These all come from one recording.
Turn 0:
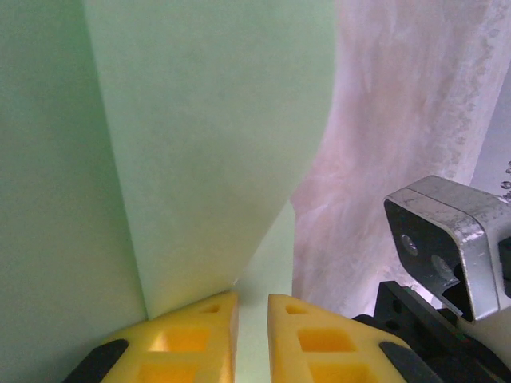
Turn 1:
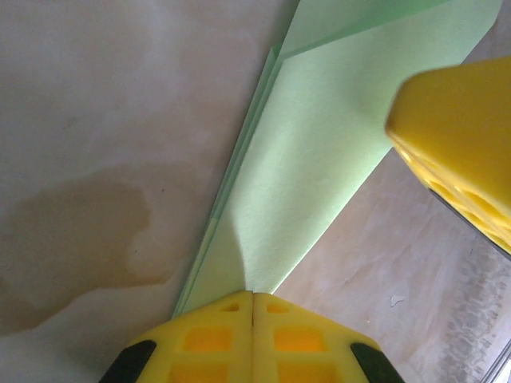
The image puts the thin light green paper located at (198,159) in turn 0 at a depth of 68 mm.
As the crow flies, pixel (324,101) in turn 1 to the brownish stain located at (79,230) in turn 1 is 74 mm.
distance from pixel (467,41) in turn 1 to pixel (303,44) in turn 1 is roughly 108 mm
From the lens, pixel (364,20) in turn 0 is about 110 mm away.
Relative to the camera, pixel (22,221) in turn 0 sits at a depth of 49 mm.
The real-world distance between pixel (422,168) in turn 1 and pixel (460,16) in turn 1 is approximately 100 mm.
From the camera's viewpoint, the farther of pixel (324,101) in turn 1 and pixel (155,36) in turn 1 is pixel (324,101) in turn 1.
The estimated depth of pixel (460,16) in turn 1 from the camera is 134 mm.
